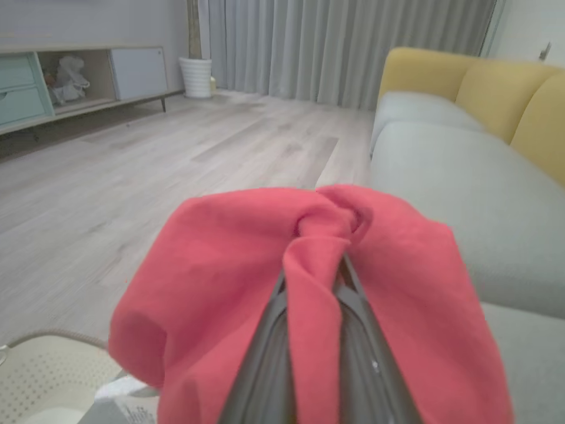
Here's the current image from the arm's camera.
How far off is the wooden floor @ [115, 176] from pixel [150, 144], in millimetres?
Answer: 468 mm
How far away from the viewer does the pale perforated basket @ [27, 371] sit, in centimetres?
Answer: 53.4 cm
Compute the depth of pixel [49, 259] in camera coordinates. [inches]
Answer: 36.6 in
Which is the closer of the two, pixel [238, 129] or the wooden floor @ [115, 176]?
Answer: The wooden floor @ [115, 176]
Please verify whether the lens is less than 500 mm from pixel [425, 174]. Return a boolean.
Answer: False
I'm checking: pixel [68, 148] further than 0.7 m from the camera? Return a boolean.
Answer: True
